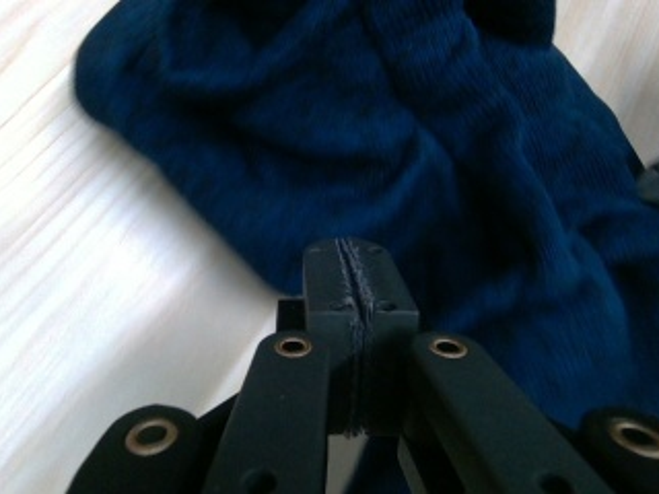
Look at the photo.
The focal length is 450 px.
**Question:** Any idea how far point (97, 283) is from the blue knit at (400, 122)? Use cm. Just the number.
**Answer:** 13.0

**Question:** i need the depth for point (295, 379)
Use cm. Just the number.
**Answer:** 6.7

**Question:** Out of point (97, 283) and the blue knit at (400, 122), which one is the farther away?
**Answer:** blue knit at (400, 122)

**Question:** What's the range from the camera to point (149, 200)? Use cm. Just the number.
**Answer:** 16.3

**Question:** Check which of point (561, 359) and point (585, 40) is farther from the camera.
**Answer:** point (585, 40)

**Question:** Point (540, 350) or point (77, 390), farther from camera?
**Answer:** point (540, 350)

